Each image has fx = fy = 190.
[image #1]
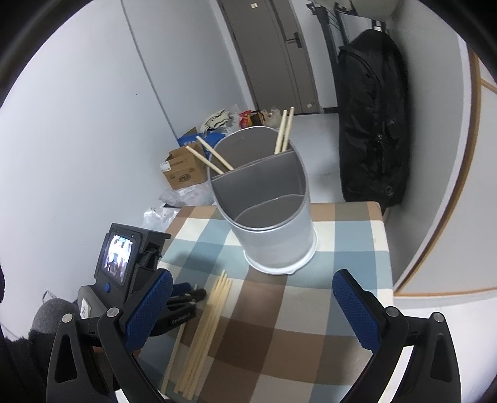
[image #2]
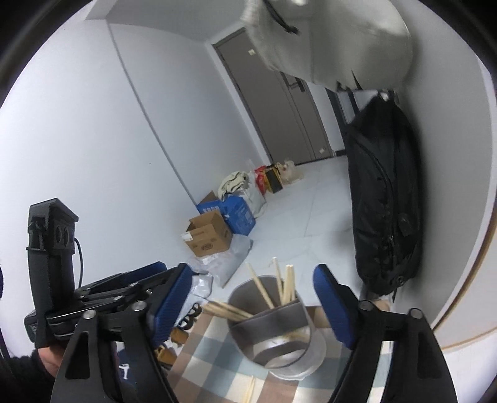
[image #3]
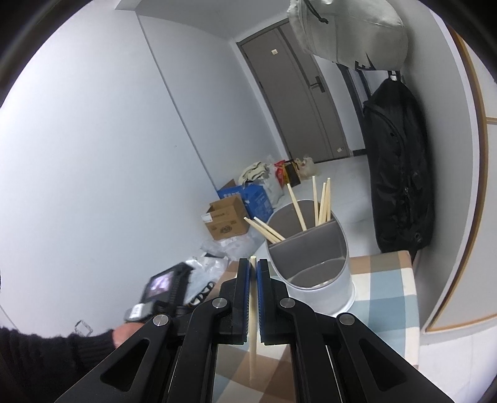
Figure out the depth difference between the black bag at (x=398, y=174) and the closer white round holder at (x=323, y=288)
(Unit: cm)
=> 7.7
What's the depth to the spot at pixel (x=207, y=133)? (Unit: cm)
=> 149.2
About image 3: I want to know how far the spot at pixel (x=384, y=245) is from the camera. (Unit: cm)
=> 43.1
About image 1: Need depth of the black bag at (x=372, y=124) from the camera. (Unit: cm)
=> 27.4
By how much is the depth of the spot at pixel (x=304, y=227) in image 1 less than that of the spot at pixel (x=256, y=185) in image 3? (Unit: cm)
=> 134.3
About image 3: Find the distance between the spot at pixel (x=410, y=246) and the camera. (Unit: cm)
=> 34.0
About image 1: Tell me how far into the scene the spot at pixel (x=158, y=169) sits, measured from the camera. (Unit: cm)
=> 115.7
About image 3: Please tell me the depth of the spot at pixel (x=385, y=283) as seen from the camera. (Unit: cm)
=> 26.7
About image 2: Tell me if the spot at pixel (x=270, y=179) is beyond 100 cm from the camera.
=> yes
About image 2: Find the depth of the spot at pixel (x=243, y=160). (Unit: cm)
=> 214.6
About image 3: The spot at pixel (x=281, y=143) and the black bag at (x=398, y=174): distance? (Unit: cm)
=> 237.4
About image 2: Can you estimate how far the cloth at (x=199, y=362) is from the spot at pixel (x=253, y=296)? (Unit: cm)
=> 25.9
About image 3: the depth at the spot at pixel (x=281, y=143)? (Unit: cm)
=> 249.3
